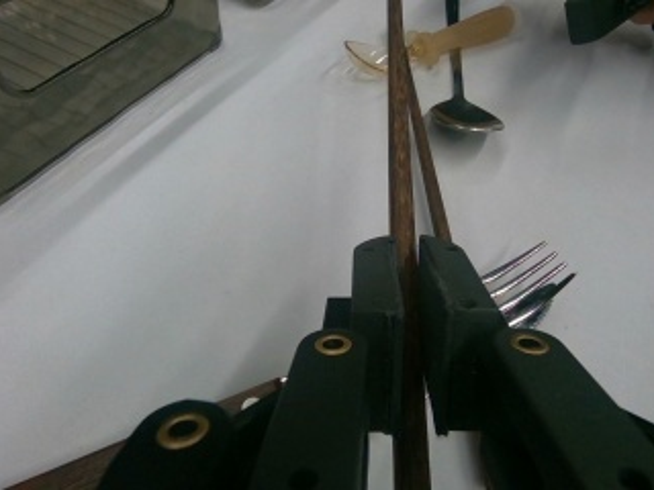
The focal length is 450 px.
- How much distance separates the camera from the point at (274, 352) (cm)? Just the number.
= 15.0
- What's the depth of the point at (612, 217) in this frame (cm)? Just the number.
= 19.4
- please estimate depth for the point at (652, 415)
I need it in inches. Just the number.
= 5.6
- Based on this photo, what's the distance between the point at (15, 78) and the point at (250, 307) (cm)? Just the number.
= 11.3
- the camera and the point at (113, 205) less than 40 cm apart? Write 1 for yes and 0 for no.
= 1
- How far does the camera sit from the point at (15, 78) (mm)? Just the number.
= 161
